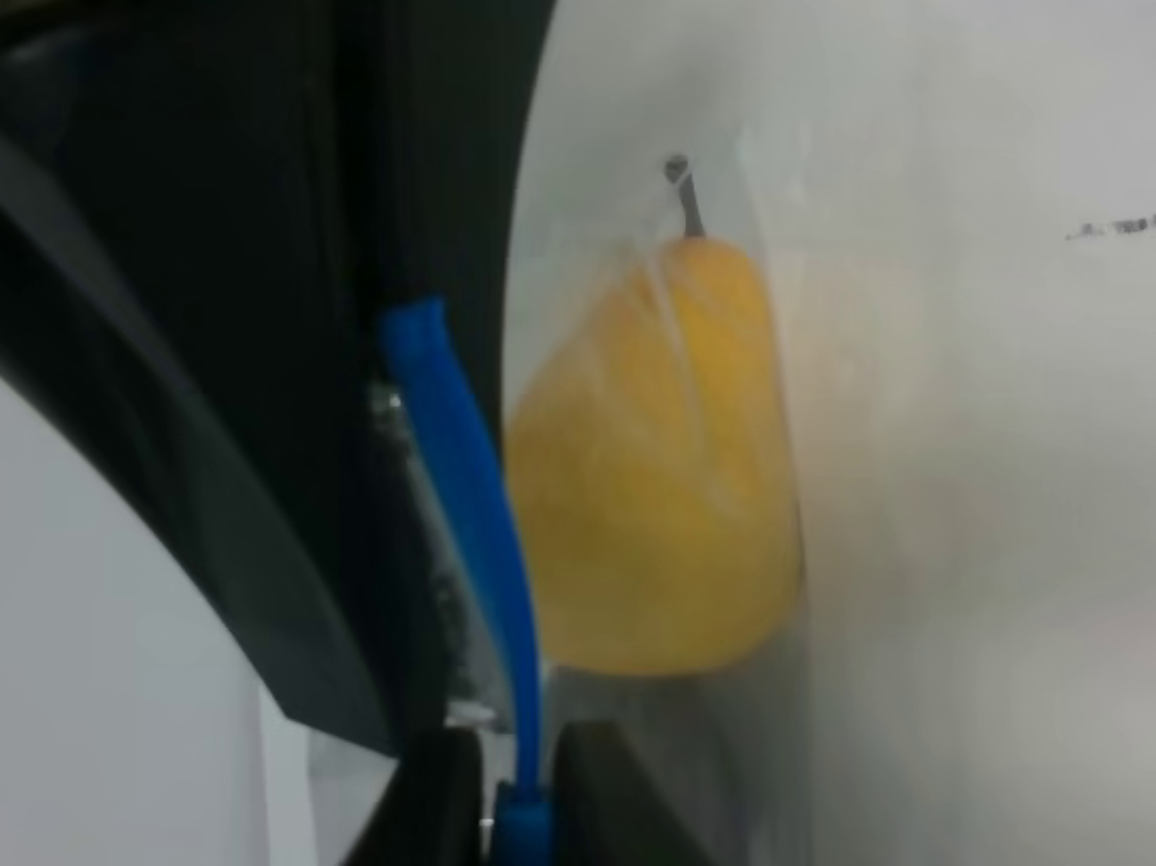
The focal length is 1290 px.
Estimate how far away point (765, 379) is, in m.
0.250
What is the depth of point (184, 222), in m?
0.085
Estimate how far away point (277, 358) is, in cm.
9.4
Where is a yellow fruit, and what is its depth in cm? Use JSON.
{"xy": [652, 494], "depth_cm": 22.7}
